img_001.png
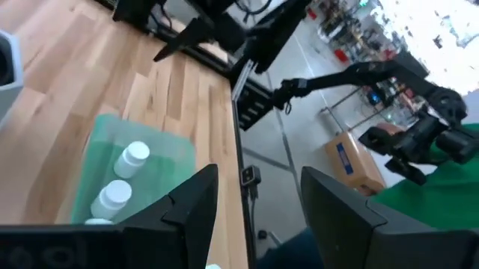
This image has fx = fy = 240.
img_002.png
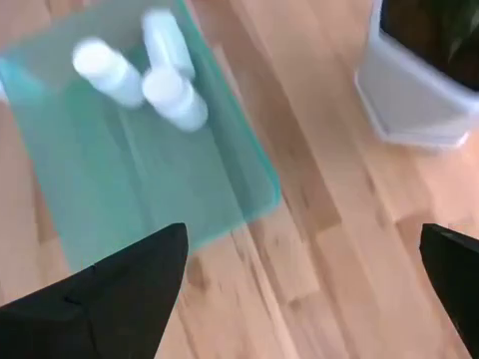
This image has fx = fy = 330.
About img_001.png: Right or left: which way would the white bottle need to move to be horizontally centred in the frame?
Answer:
Right
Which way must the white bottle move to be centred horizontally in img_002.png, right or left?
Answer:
Right
